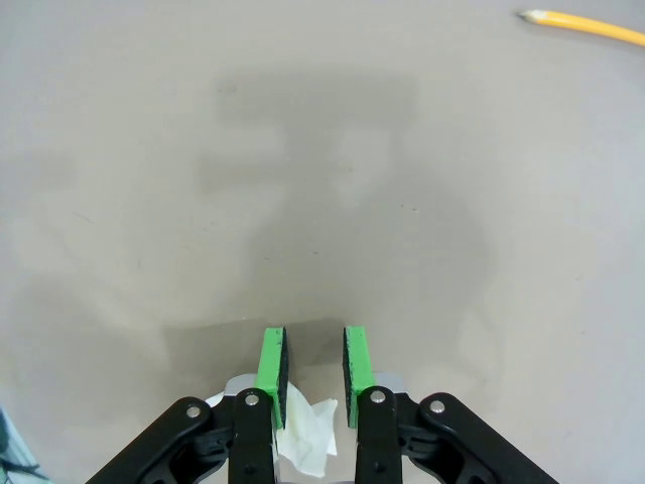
Query: Guess how far the scrap at (308, 430) is from the lens. In m, please.
Result: 0.153
Query: I want to know how far pixel (542, 56) is from the camera. In m, please.
Result: 0.133
Query: What is the depth value of the yellow pencil at (585, 28)? In m, please.
Result: 0.124
Query: In three-dimensional space, how far apart are the yellow pencil at (585, 28) and the scrap at (308, 430)? In m, please.
Result: 0.239
Query: Where along the depth axis is pixel (485, 57), counting from the camera? In m, please.
Result: 0.133
Query: Can you estimate how far pixel (533, 104) is from pixel (18, 157)? In m, please.
Result: 0.245
Query: Tell me the distance from the camera to pixel (155, 297). In m, please.
Result: 0.151
